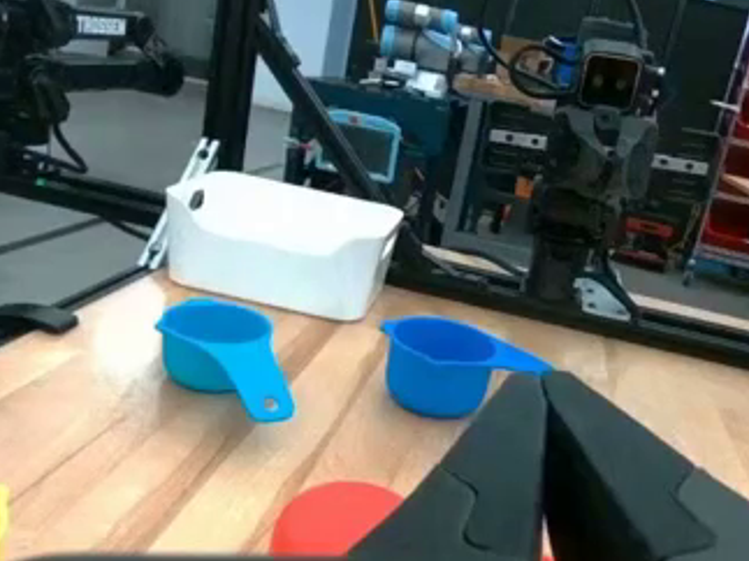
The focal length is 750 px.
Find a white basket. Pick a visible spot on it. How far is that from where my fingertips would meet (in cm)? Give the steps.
Where the fingertips would meet: at (536, 401), depth ~ 10.9 cm
White basket: at (281, 244), depth ~ 62.1 cm
Forward = object depth - fingertip depth = 62.1 - 10.9 = 51.2 cm
Right of the fingertips ~ -16.1 cm
Down from the fingertips ~ -4.2 cm
Straight-line distance = sqrt(forward**2 + right**2 + down**2) = sqrt(51.2**2 + (-16.1)**2 + (-4.2)**2) = 53.8 cm
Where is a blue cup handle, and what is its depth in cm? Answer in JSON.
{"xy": [251, 362], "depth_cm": 45.2}
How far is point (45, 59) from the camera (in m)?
0.75
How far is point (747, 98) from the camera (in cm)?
377.7
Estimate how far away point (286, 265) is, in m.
0.62
